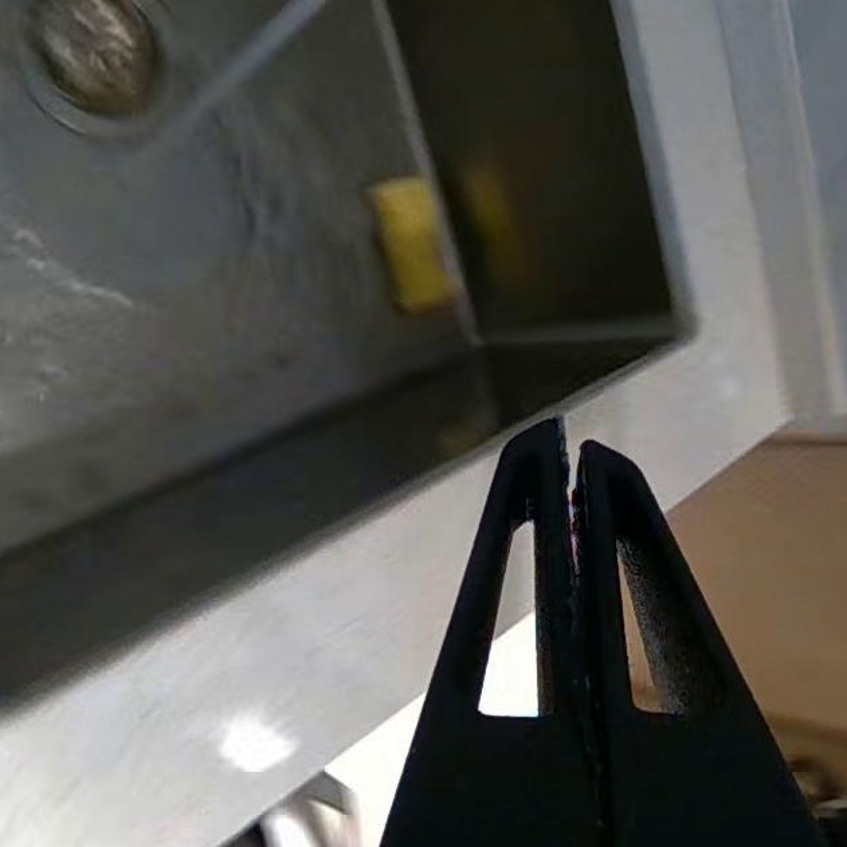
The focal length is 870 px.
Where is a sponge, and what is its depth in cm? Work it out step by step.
Position in the image: (411, 261)
Edge pixels: (395, 179), (430, 312)
Span in the image = √((430 − 395)² + (312 − 179)²) = 138 px
Actual span ≈ 11.0 cm
Depth = focal length × actual span / span in the image = 870 × 11.0 / 138 = 69.3 cm
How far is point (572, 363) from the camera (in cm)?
68.8
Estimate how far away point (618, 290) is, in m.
0.64
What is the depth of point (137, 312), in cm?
57.4
